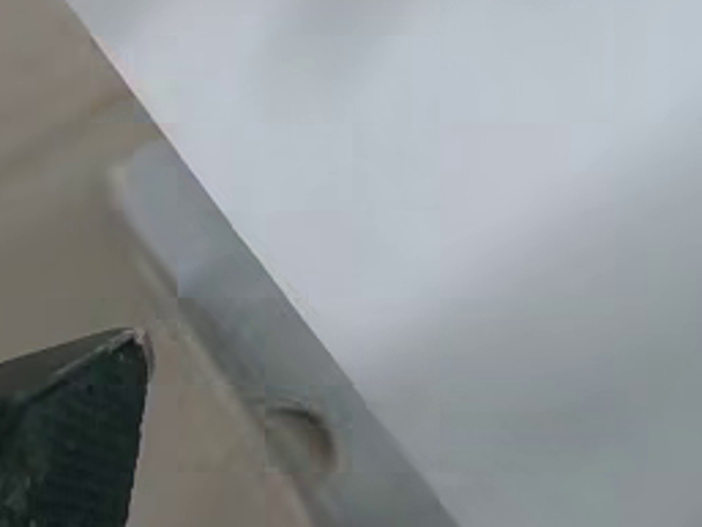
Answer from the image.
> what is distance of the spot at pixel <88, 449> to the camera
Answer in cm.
9 centimetres or so.
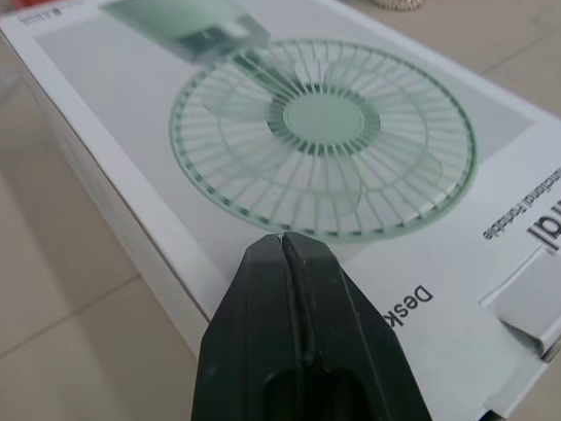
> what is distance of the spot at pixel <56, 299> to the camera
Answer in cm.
20 centimetres or so.
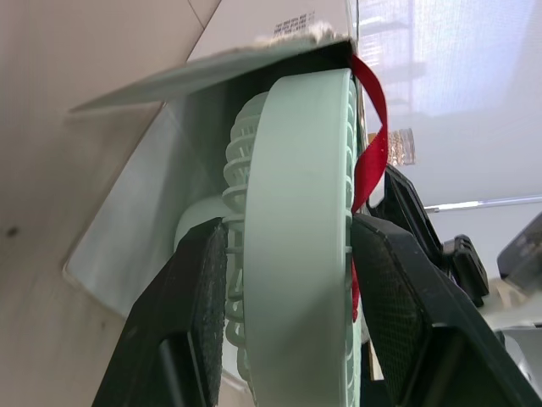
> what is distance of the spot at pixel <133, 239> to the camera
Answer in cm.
13 centimetres or so.
